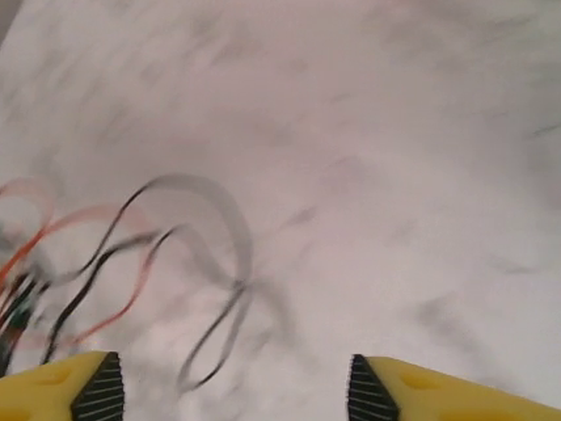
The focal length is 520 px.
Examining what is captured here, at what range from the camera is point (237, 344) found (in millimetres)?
297

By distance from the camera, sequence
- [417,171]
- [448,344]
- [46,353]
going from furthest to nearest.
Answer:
[46,353], [417,171], [448,344]

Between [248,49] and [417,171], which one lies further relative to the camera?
[248,49]

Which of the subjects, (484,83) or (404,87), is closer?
(484,83)

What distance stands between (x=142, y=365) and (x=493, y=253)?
21.9 cm

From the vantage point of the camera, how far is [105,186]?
1.288 ft

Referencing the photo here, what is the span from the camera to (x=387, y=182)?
10.71 inches

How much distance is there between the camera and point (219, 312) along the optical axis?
30.9 cm

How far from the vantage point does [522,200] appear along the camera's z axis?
0.777 feet

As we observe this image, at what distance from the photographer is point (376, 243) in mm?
268

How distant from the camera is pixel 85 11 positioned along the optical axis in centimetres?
47.3

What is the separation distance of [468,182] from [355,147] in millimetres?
63

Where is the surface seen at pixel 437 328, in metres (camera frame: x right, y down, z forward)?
(0.070, 0.053, 0.244)

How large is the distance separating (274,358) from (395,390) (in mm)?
213

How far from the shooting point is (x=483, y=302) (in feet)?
0.775

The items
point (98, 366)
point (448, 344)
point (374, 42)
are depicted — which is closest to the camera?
point (98, 366)

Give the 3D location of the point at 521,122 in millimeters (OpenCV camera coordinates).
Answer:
(110, -41, 244)

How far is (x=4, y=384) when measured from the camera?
0.074 metres

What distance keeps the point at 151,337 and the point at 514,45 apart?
0.870 feet

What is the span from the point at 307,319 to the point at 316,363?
23mm

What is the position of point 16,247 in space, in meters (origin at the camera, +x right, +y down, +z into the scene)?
(-0.233, 0.033, 0.440)

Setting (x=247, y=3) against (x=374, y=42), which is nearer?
(x=374, y=42)

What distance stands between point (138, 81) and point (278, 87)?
0.457 ft
